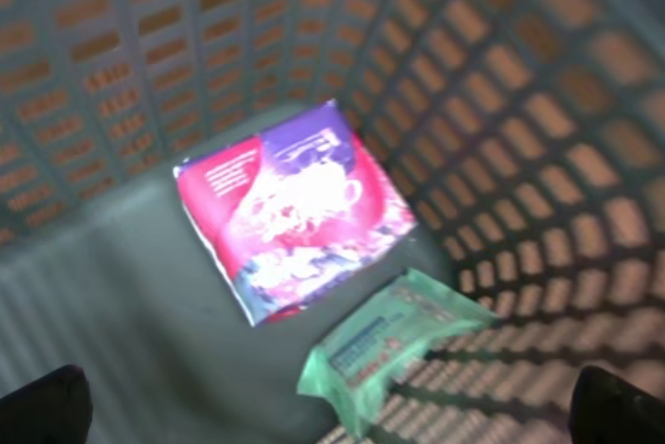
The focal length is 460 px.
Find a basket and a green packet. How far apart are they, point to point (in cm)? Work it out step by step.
Basket: at (13, 190), depth ≈ 26.0 cm
Green packet: at (416, 312), depth ≈ 30.0 cm
Offset in the image plane ≈ 24.9 cm
Depth offset = 30.0 - 26.0 = 4.0 cm
Straight-line distance = √(offset in the image plane² + depth offset²) = √(24.9² + 4.0²) = 25.2 cm
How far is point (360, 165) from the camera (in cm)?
30.2
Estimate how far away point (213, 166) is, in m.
0.293
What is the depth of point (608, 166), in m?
0.208
